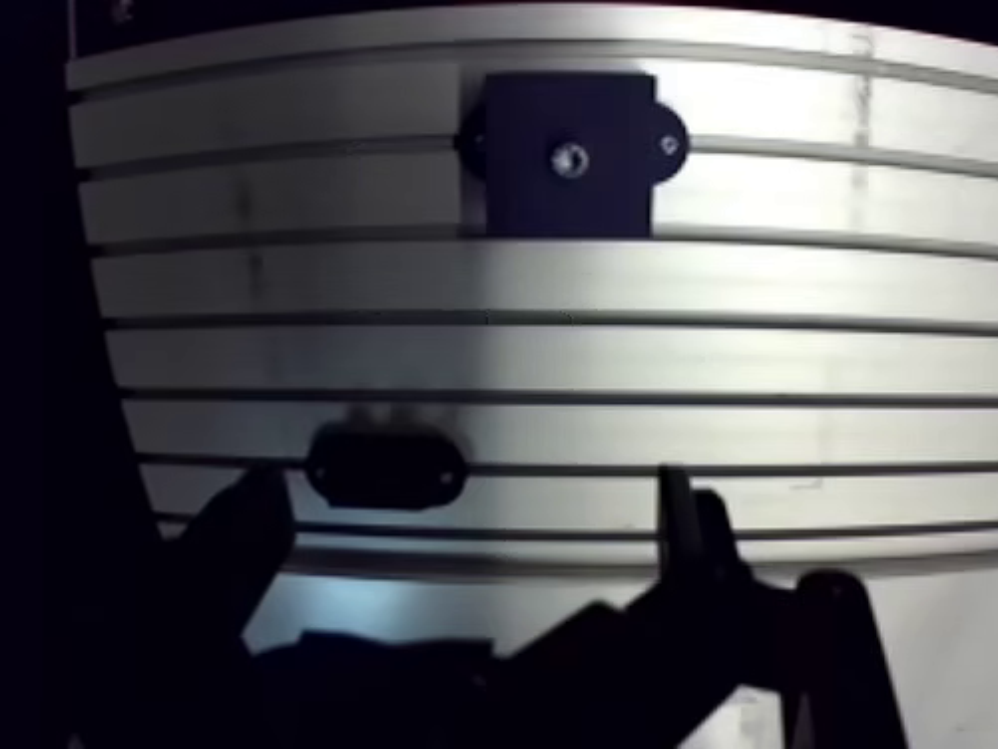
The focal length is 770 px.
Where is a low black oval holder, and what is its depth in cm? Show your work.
Position in the image: (385, 467)
Edges: (386, 425), (386, 508)
Apparent size = 508 - 425 = 83 px
Actual size ≈ 5.2 cm
Distance = focal length × actual size / apparent size = 770 × 5.2 / 83 = 48.2 cm
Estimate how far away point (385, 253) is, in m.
0.409
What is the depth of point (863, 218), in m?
0.404
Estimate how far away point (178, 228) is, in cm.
39.5
